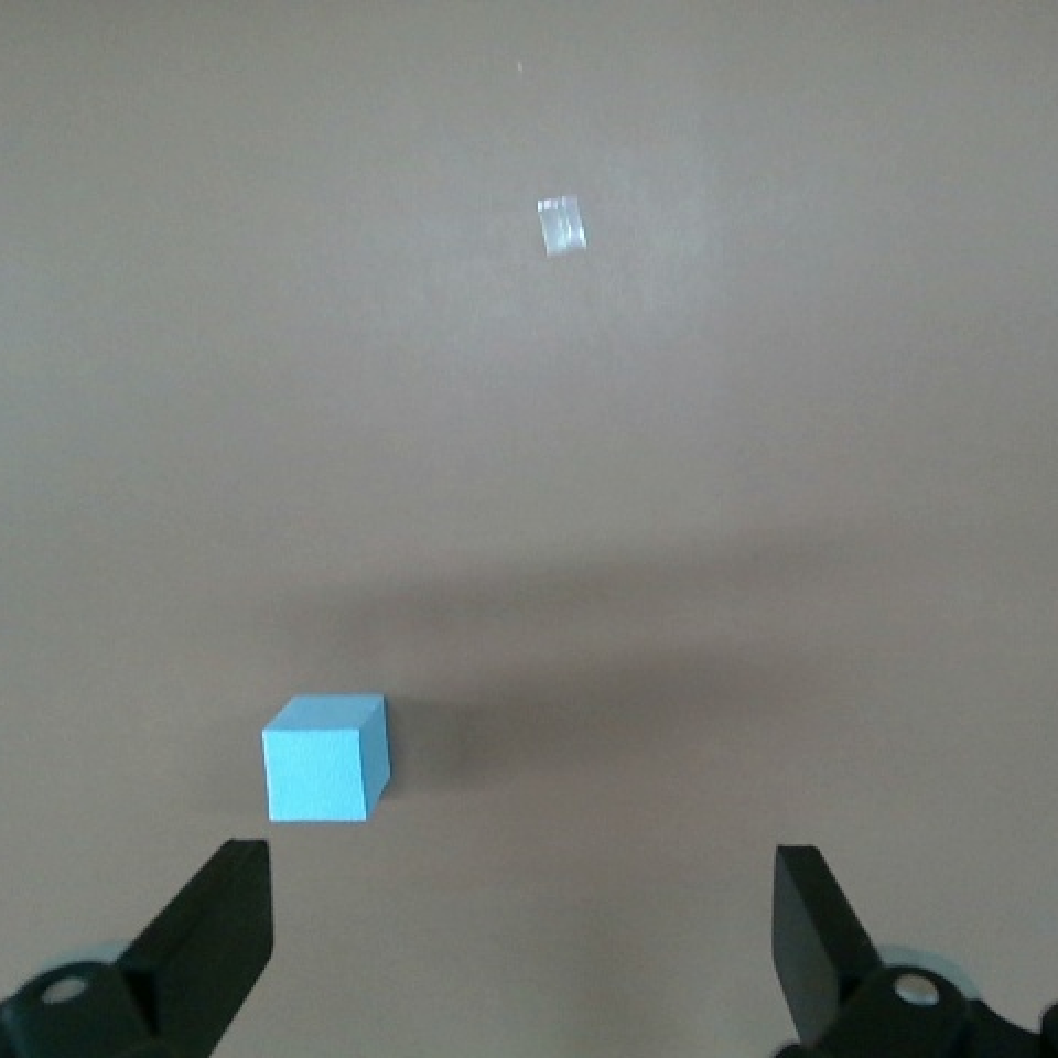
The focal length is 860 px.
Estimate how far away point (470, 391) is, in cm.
52.9
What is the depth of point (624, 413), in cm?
53.2
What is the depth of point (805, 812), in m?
0.587
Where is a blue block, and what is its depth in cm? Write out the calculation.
Location: (327, 761)
Edges: (327, 695), (327, 823)
Size in the image = 823 - 695 = 128 px
Real size ≈ 8.2 cm
Depth = focal length × real size / size in the image = 860 × 8.2 / 128 = 55.1 cm
